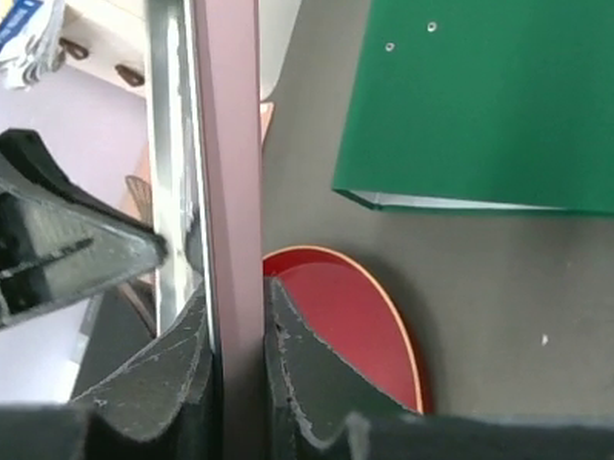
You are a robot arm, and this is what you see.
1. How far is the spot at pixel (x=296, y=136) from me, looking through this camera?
~64.5 cm
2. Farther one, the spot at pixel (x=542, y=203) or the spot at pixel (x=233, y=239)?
the spot at pixel (x=542, y=203)
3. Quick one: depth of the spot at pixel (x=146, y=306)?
~73.3 cm
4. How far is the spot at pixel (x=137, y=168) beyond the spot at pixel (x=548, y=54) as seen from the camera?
~49.4 cm
